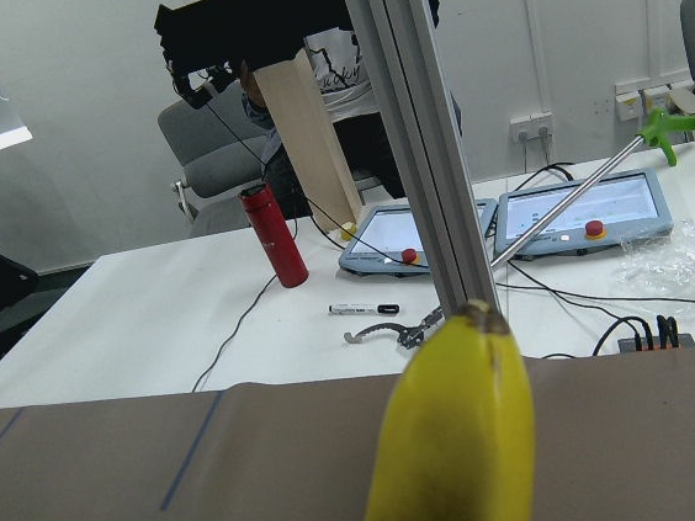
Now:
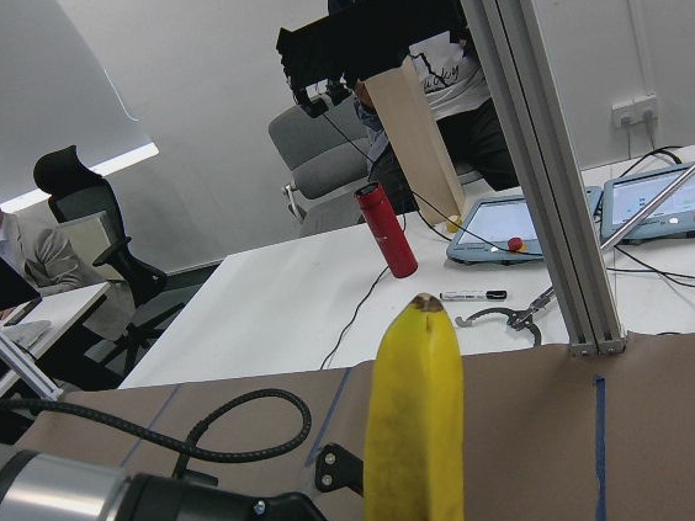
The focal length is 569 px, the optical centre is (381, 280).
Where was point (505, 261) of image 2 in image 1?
[399, 273]
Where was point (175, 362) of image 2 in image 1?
[27, 379]
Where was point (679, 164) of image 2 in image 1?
[571, 180]
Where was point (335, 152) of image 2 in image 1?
[231, 149]
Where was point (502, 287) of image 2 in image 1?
[394, 301]
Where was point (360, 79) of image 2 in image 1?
[247, 66]
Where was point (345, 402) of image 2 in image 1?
[213, 431]
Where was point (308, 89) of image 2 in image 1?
[191, 76]
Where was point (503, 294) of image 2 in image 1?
[395, 309]
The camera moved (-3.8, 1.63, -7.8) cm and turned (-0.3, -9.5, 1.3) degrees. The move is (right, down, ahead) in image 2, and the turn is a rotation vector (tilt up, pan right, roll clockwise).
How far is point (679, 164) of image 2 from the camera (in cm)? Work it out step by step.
Same point in image 1: (571, 180)
Lens distortion: small
Without the rotation = (571, 180) rotated by (0.3, 9.5, -1.3) degrees = (681, 164)
Disparity in x = 681 - 679 = 2 px, too small to triangulate
Depth by eye ≈ 115.3 cm
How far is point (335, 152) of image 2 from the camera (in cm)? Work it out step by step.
Same point in image 1: (231, 149)
Lens distortion: small
Without the rotation = (231, 149) rotated by (0.3, 9.5, -1.3) degrees = (326, 152)
Disparity in x = 326 - 335 = -9 px, too small to triangulate
Depth by eye ≈ 261.3 cm
